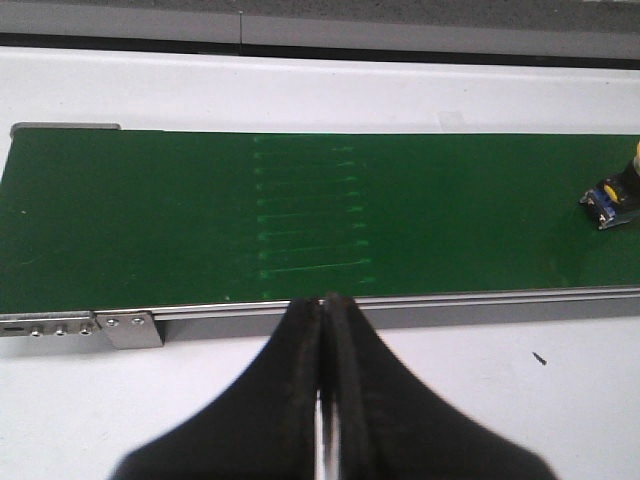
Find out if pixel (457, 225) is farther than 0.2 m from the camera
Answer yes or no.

Yes.

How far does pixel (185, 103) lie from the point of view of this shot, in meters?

About 0.495 m.

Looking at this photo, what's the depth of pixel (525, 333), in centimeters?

About 41.6 cm.

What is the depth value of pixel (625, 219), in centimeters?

About 38.7 cm.

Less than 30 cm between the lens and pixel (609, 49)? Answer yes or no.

No.

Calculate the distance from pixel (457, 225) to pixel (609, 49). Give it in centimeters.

About 37.9 cm.

